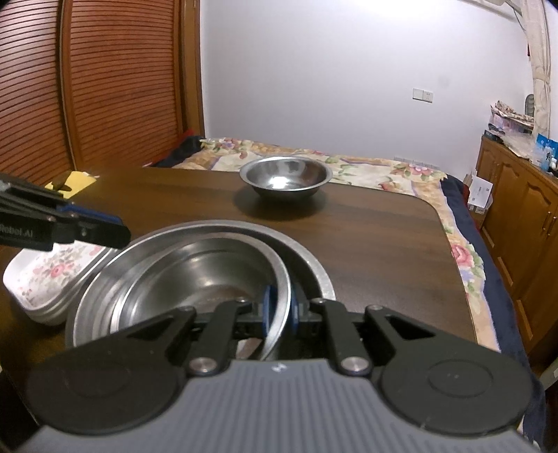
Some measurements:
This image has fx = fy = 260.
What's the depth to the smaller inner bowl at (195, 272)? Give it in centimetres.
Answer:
17.7 cm
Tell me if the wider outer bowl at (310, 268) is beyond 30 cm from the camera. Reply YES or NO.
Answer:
NO
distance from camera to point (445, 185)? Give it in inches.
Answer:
41.5 in
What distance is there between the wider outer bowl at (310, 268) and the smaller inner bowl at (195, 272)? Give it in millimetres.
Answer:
84 mm
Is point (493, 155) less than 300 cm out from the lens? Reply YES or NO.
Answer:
YES
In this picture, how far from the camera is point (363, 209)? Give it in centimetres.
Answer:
34.0 cm
